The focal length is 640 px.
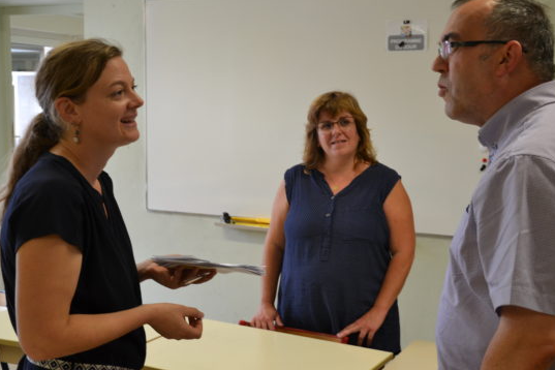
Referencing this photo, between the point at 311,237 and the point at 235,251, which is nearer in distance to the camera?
the point at 311,237

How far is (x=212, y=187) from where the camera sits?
4131 millimetres

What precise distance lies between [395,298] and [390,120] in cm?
133

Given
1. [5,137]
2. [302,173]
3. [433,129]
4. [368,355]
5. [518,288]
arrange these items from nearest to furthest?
[518,288] < [368,355] < [302,173] < [433,129] < [5,137]

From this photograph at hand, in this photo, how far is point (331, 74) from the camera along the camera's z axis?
370cm

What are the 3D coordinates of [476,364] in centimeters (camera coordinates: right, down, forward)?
(37, 33, 117)

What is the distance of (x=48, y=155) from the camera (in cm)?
146

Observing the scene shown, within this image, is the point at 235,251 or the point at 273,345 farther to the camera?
the point at 235,251

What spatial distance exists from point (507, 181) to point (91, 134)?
0.94 m

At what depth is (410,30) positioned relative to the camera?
3472mm

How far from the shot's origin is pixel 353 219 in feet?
8.25

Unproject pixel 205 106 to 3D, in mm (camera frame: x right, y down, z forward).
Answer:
(-458, -495, 4105)

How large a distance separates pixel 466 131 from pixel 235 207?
58.9 inches

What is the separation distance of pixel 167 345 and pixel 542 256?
1.68 metres

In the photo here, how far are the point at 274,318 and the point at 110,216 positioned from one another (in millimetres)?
1266

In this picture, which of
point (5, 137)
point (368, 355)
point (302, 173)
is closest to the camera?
point (368, 355)

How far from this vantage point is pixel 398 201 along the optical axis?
8.44 ft

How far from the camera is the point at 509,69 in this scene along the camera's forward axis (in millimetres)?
1166

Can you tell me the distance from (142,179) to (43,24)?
241cm

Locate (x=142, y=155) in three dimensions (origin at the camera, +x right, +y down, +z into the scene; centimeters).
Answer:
(-91, -20, 437)

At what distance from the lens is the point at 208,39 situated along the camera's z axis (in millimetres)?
4063

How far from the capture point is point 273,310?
2696 millimetres

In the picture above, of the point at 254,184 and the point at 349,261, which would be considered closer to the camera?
the point at 349,261
